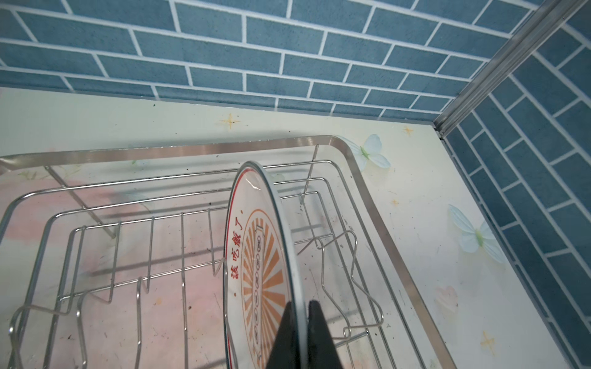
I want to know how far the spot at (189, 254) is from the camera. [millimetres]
250 millimetres
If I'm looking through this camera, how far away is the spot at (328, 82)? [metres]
0.406 metres
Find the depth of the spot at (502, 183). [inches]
16.9 inches
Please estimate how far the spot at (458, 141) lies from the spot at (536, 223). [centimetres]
22.3 centimetres
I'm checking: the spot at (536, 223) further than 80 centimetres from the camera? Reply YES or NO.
NO
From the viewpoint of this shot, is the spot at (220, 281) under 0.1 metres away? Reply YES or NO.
NO
